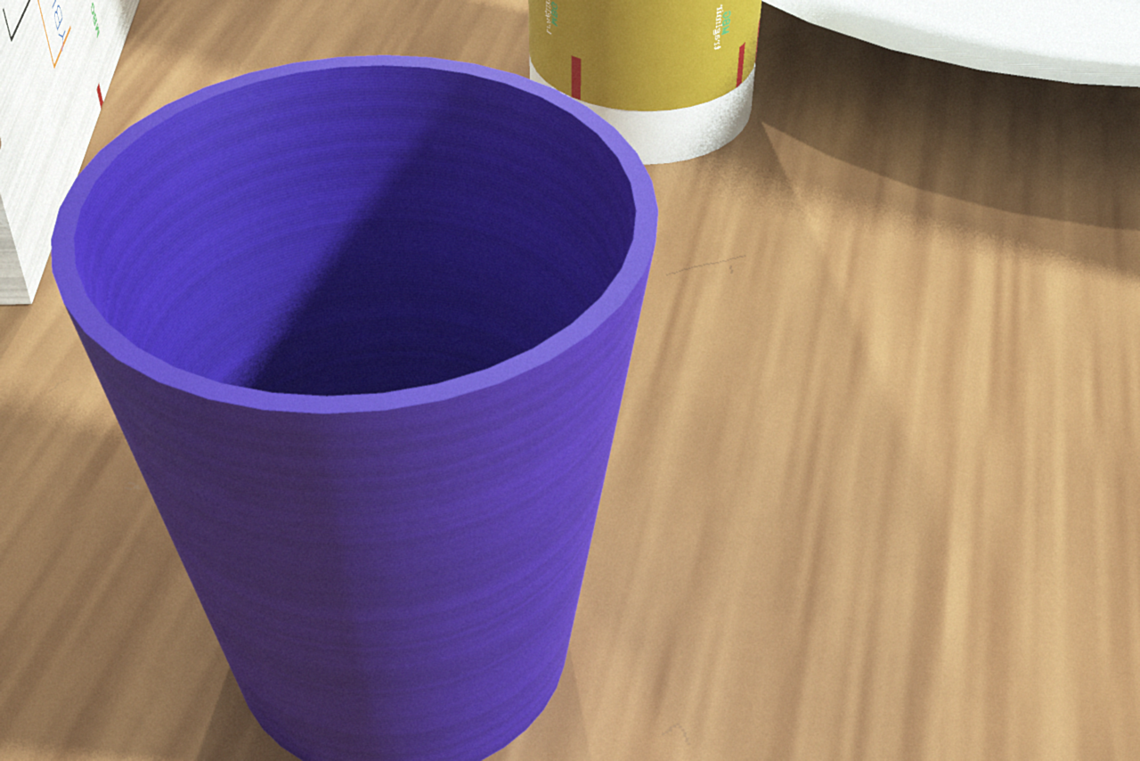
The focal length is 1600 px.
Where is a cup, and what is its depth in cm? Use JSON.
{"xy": [362, 282], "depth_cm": 26.7}
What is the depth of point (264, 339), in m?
0.26
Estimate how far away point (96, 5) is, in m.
0.40
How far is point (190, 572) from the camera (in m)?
0.24
